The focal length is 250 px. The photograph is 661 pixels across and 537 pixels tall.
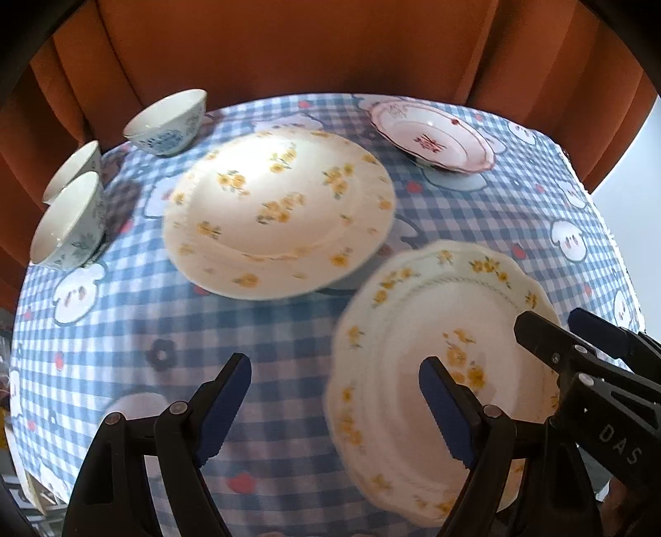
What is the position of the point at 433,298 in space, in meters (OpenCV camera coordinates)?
(0.077, 0.007, 0.185)

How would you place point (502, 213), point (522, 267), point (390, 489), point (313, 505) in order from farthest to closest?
1. point (502, 213)
2. point (522, 267)
3. point (313, 505)
4. point (390, 489)

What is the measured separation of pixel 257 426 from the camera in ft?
0.503

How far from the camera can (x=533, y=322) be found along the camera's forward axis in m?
0.104

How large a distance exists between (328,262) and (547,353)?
14.4 cm

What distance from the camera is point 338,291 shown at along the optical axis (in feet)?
0.653

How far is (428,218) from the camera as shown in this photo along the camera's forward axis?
0.238 metres

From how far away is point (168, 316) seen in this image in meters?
0.181

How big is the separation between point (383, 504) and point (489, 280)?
0.185 m

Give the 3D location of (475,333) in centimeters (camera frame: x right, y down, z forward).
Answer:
(11.5, 3.6, 18.1)

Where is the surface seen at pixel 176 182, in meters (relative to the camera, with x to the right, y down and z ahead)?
(-0.191, -0.129, 0.247)

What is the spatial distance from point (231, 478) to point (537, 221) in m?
0.437

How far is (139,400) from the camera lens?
0.489 ft

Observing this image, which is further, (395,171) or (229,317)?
(395,171)

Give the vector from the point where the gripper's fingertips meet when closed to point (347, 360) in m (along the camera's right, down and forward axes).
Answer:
(0.008, 0.005, 0.008)

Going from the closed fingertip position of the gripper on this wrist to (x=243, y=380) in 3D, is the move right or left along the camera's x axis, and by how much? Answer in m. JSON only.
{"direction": "left", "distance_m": 0.038}

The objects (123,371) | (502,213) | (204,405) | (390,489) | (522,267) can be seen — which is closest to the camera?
(204,405)

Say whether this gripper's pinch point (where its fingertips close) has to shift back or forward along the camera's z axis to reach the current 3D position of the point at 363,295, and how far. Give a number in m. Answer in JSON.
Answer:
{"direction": "forward", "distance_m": 0.028}

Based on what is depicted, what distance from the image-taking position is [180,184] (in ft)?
0.650

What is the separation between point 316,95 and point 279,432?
0.455 m

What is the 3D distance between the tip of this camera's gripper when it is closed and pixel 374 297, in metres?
0.049

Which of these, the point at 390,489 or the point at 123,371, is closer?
the point at 390,489

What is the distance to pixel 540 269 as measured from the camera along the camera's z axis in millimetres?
224

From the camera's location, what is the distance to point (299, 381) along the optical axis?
0.556 feet

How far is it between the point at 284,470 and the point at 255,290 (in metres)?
0.127

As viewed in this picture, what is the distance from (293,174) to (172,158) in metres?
0.198

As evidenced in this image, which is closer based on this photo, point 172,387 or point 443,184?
point 172,387
